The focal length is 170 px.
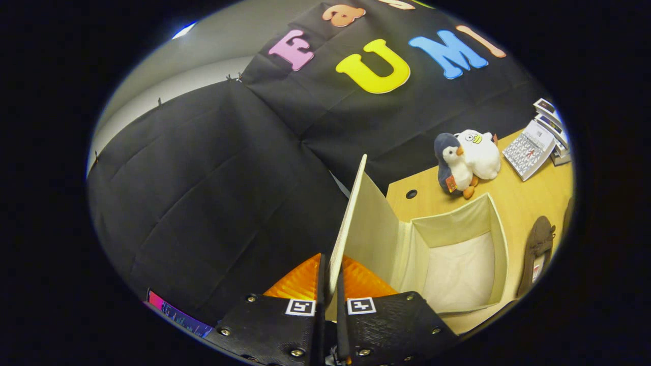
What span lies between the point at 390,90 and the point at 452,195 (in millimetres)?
603

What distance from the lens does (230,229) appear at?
0.598m

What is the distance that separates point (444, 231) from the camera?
1.087 ft

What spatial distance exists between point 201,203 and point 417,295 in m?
0.748

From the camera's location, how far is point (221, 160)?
2.098 ft

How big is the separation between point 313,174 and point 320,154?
0.170 m

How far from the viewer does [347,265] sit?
11.9cm

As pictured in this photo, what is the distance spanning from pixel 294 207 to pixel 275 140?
43.6cm

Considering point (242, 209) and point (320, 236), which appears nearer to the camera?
point (242, 209)

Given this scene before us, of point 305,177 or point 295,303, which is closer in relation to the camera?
point 295,303

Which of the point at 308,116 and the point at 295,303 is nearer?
the point at 295,303

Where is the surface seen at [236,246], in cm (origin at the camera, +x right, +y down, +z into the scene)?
(-40.0, 27.7, 58.9)

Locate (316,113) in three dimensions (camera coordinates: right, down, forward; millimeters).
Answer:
(-82, -498, 856)

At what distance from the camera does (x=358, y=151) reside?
92.2cm

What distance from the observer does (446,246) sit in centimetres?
35.6

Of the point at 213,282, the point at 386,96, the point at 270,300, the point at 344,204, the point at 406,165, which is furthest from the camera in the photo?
the point at 344,204

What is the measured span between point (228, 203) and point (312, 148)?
0.632m

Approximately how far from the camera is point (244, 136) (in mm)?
737

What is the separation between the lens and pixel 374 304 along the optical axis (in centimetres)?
6.3

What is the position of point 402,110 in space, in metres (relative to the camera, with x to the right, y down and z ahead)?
(0.347, -0.435, 0.665)

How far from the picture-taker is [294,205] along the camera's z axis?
33.12 inches

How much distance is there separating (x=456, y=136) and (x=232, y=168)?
934 mm

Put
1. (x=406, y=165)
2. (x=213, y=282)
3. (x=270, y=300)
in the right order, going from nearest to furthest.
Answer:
(x=270, y=300) → (x=213, y=282) → (x=406, y=165)
